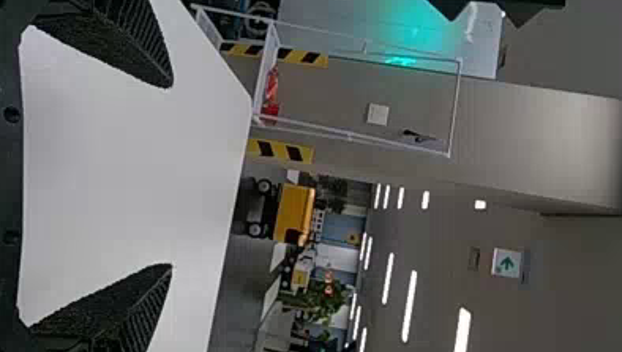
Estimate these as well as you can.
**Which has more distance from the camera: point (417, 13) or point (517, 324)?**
point (517, 324)

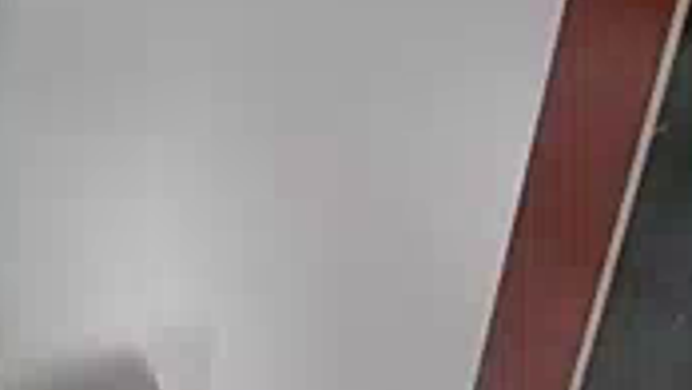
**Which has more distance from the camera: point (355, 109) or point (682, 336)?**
point (682, 336)

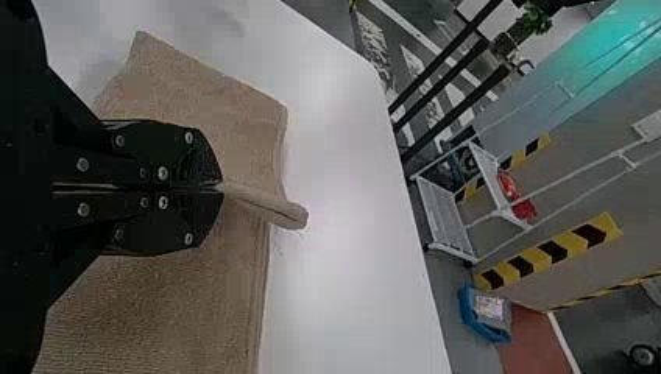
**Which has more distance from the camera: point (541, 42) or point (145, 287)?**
point (541, 42)

